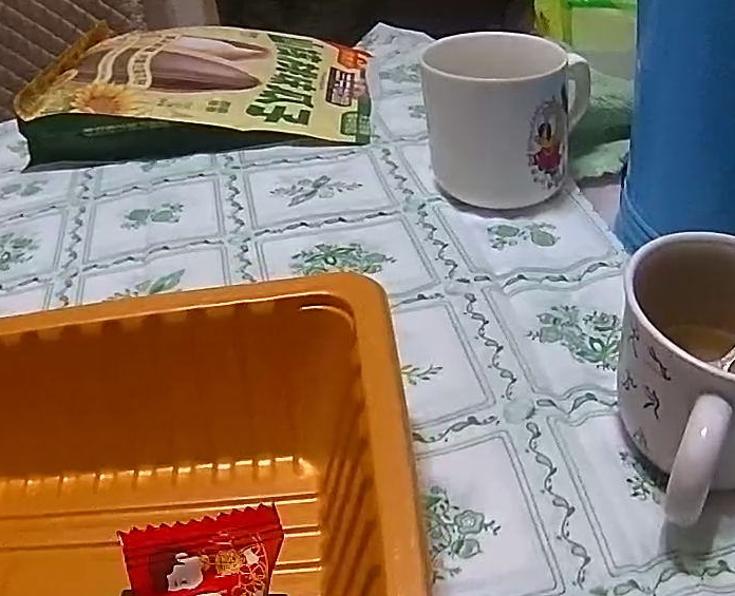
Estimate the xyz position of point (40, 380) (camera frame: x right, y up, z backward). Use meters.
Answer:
(-0.123, -0.030, -0.280)

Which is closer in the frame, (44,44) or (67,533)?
(67,533)

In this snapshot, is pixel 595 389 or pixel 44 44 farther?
pixel 44 44

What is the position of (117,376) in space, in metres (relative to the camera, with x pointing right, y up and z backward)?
(-0.093, -0.028, -0.282)

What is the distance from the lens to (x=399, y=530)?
0.635 ft

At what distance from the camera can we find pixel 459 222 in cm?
43.1

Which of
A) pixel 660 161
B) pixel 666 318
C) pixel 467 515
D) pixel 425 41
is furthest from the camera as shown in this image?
pixel 425 41

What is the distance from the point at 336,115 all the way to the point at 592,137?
183 mm

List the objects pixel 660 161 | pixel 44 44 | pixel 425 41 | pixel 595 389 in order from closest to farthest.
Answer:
pixel 595 389
pixel 660 161
pixel 425 41
pixel 44 44

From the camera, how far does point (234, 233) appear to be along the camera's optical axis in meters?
0.44

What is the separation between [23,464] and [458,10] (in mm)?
1338

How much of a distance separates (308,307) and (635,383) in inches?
4.71

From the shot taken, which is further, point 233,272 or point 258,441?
point 233,272

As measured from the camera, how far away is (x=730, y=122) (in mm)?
318

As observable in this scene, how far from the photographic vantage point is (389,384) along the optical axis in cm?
23.9

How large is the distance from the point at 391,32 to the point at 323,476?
1.788 feet

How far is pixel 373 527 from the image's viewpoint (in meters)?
0.20

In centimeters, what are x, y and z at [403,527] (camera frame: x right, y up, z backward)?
(1.0, -5.8, -19.4)

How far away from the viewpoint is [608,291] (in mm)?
371

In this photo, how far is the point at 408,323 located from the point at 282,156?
0.20 metres

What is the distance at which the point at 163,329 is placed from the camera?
0.911 ft

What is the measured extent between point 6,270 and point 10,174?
0.15 metres

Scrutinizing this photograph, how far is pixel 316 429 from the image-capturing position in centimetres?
28.9
